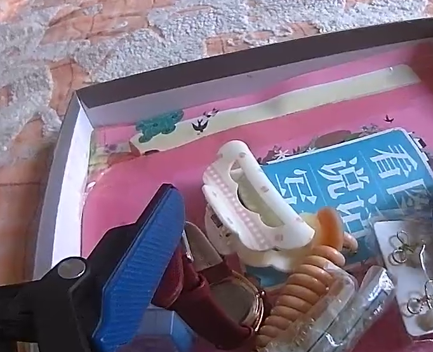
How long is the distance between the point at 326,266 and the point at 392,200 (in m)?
0.068

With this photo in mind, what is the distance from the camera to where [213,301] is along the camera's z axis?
0.526ft

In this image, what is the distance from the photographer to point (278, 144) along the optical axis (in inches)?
9.94

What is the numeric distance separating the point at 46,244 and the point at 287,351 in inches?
5.14

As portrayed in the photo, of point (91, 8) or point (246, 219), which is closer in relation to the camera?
point (246, 219)

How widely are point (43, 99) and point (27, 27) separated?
8.33 inches

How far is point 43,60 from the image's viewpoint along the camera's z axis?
39.0cm

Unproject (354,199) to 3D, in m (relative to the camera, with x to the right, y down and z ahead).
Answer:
(0.076, 0.014, 0.210)

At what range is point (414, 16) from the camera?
331 mm

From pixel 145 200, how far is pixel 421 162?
17.0 cm

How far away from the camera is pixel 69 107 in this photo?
26.4 cm

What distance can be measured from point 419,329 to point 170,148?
0.189 metres

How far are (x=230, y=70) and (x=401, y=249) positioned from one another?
0.173 meters

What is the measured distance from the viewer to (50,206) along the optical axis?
21.1cm

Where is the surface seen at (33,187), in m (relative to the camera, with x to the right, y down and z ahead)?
(-0.133, 0.014, 0.263)

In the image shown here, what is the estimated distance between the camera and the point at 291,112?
0.879 ft

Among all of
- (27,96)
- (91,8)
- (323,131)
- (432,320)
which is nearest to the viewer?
(432,320)

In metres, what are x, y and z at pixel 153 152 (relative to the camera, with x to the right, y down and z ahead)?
(-0.044, -0.015, 0.269)

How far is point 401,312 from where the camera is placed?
0.150 m

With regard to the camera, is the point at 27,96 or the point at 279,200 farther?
the point at 27,96

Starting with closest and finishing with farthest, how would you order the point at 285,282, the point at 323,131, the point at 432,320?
the point at 432,320 < the point at 285,282 < the point at 323,131

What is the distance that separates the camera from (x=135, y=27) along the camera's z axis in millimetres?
401

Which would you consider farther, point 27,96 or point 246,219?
point 27,96
